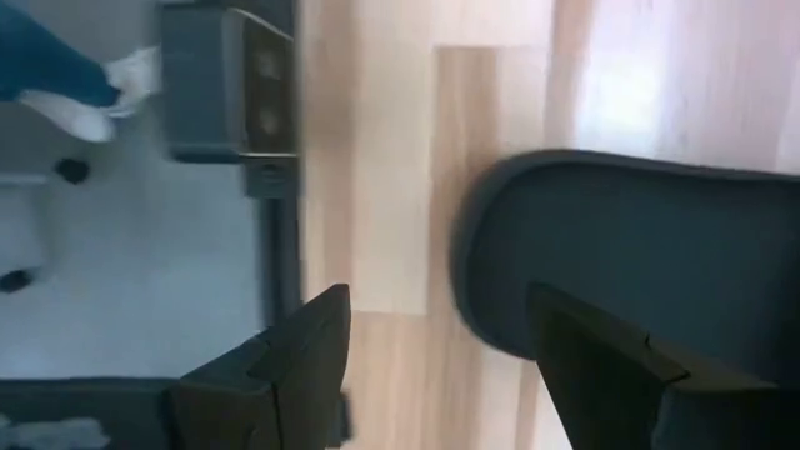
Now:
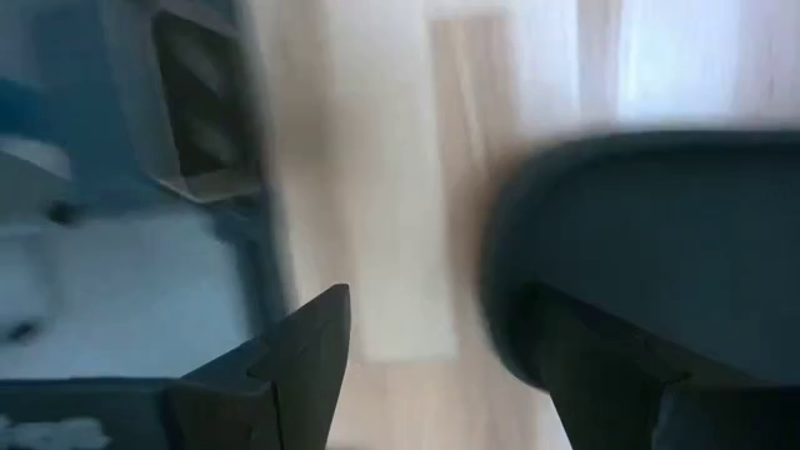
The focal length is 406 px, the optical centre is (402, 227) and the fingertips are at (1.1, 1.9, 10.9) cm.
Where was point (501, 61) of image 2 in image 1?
[488, 87]
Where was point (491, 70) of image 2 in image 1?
[480, 92]
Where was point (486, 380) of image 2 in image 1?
[448, 338]
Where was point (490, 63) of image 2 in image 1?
[479, 87]
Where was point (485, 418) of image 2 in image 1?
[442, 369]
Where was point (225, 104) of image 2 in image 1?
[278, 88]
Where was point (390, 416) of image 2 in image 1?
[366, 360]
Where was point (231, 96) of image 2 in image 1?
[283, 85]
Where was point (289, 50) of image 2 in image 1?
[327, 49]
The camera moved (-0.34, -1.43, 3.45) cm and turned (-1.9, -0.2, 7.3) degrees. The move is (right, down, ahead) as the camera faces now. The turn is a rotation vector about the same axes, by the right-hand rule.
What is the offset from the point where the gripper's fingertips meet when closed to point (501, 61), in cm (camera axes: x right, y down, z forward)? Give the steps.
Same point in image 1: (488, 87)
Lens distortion: small
Without the rotation = (488, 87) rotated by (1.9, 0.2, -7.3) degrees = (471, 62)
Parallax in x = 471 - 501 = -30 px
Pixels from centre = 471 - 402 = 69 px
Depth = (focal length * move right - pixels from centre * move ahead) / parallax = (406 * (-0.34) - 69 * 3.45) / (-30) = (-138.04 - 238.05) / (-30) = -376.09 / (-30) = 12.5 cm
Right of the camera = (x - centre x) * depth / focal length = (501 - 402) * 12.5 / 406 = 3.0 cm
Down from the camera = (y - centre y) * depth / focal length = (61 - 227) * 12.5 / 406 = -5.1 cm
Offset = (right, down, depth) - fingertips = (3.0, -5.1, 12.5) - (1.1, 1.9, 10.9) = (1.9, -7.0, 1.6) cm
Would the fingertips close on that exact spot? no
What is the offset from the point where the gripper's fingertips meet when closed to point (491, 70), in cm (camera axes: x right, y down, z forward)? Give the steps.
Same point in image 1: (480, 92)
Lens distortion: small
Without the rotation = (480, 92) rotated by (1.9, 0.2, -7.3) degrees = (464, 68)
Parallax in x = 464 - 491 = -27 px
Pixels from centre = 464 - 402 = 62 px
Depth = (focal length * move right - pixels from centre * move ahead) / parallax = (406 * (-0.34) - 62 * 3.45) / (-27) = (-138.04 - 213.9) / (-27) = -351.94 / (-27) = 13.0 cm
Right of the camera = (x - centre x) * depth / focal length = (491 - 402) * 13.0 / 406 = 2.8 cm
Down from the camera = (y - centre y) * depth / focal length = (70 - 227) * 13.0 / 406 = -5.0 cm
Offset = (right, down, depth) - fingertips = (2.8, -5.0, 13.0) - (1.1, 1.9, 10.9) = (1.7, -6.9, 2.1) cm
Would the fingertips close on that exact spot? no
